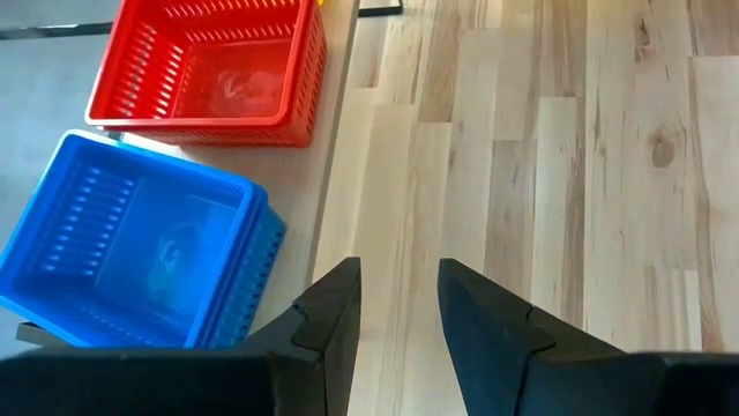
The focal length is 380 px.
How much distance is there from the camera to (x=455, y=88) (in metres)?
0.42

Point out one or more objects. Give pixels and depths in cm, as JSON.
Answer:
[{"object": "shelf", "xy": [326, 149], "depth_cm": 27.3}]

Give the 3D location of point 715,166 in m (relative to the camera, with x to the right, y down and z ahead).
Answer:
(0.312, -0.040, 0.337)

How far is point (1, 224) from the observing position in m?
1.81

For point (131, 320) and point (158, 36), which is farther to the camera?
point (158, 36)

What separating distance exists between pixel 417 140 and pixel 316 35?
187 mm

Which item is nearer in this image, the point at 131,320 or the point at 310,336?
the point at 310,336

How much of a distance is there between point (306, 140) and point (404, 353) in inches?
8.87

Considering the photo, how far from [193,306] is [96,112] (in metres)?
0.15

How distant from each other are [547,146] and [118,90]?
38.3 cm

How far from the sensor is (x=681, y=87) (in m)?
0.36

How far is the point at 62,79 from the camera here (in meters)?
1.99

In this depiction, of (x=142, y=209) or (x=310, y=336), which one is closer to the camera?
(x=310, y=336)

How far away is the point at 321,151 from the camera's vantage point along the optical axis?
0.27 meters

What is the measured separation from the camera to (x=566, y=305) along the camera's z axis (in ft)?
1.11

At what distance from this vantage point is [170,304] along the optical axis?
0.26m

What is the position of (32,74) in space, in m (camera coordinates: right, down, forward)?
(-1.887, -0.761, 2.059)

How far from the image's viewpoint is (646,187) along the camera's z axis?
0.35 metres
